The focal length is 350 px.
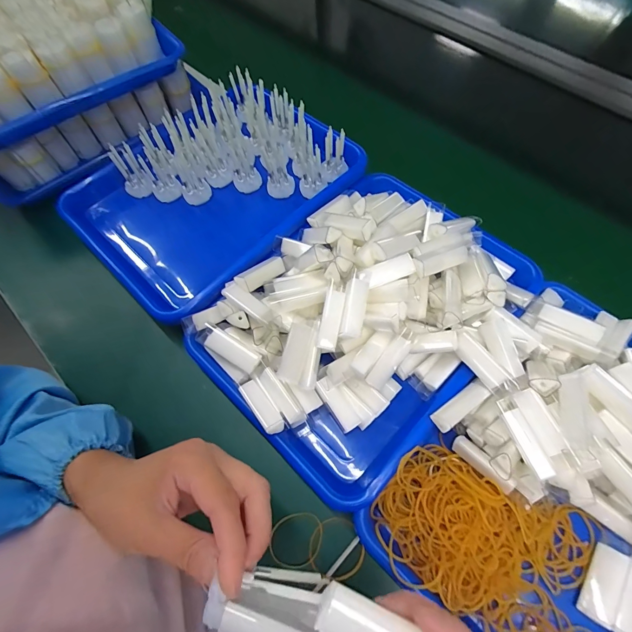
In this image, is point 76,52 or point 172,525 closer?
point 172,525

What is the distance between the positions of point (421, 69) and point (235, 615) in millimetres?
1642

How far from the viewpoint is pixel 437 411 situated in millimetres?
312

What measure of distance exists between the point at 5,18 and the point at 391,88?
1337 mm

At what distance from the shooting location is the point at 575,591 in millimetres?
282

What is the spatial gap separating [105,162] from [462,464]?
55.4 cm

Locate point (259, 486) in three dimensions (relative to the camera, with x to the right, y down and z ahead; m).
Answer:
(-0.035, 0.105, 0.215)

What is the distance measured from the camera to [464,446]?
1.025 feet

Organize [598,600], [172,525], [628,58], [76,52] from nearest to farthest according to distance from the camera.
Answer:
[172,525] < [598,600] < [76,52] < [628,58]

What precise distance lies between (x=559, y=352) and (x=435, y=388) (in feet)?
0.424

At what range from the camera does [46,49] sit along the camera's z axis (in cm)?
40.8

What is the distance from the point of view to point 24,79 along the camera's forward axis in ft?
1.338

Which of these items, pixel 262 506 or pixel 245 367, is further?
pixel 245 367

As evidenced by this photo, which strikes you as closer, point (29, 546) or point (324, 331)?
point (29, 546)

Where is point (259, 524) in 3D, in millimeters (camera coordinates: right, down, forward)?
(-33, 122, 204)

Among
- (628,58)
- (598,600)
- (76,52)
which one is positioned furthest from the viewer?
(628,58)

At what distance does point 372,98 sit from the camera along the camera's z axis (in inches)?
60.89

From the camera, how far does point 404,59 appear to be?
1423mm

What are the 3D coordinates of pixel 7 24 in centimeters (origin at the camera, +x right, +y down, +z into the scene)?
(-37.4, -35.3, 42.4)

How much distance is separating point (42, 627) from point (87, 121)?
562mm

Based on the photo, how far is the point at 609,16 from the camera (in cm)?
119.0

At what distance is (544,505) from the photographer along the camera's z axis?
30.6cm

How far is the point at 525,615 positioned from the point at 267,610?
0.230m
